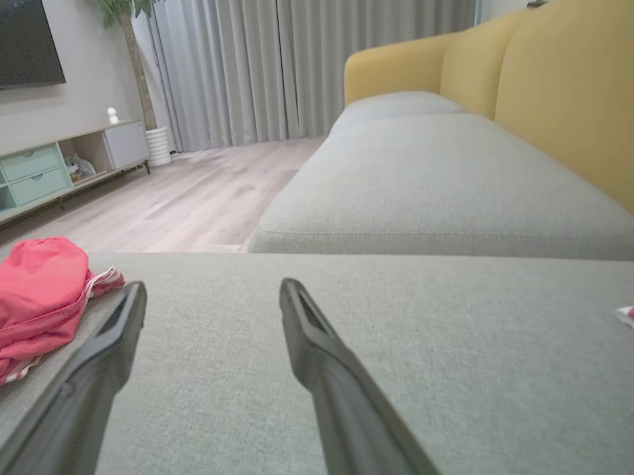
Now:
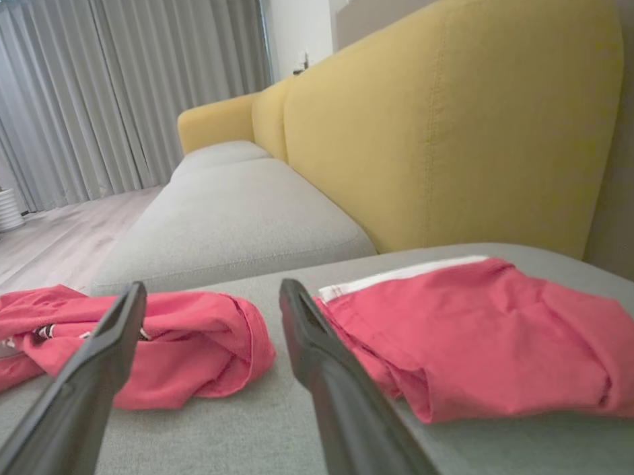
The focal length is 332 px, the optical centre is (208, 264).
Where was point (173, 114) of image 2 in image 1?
[340, 58]
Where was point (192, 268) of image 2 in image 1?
[383, 230]
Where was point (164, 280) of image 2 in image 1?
[345, 239]
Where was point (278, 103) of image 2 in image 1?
[497, 45]
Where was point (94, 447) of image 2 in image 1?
on the gripper
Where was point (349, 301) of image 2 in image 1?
out of view
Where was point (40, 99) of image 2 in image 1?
[203, 37]
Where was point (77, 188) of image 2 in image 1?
[223, 133]
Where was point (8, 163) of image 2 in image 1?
[165, 102]
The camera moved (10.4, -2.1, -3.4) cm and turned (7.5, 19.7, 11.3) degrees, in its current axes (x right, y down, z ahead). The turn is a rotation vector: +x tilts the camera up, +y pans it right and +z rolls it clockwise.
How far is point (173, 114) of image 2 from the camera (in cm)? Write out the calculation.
Match in image 1: (340, 58)
Lens distortion: small
Without the rotation = (340, 58) rotated by (-7.5, -19.7, -11.3) degrees = (182, 114)
Parallax in x = 182 − 173 = 9 px, too small to triangulate
Depth ≈ 340.0 cm
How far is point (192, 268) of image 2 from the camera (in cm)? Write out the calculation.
Match in image 1: (383, 230)
Lens distortion: small
Without the rotation = (383, 230) rotated by (-7.5, -19.7, -11.3) degrees = (250, 256)
Parallax in x = 250 − 192 = 58 px
Pixels from centre = 250 − 208 = 42 px
Depth = (focal length × move right − pixels from centre × move ahead) / parallax = (332 × 10.4 − 42 × (-3.4)) / 58 = (3452.8 − (-142.8)) / 58 = 3595.6 / 58 = 62.0 cm
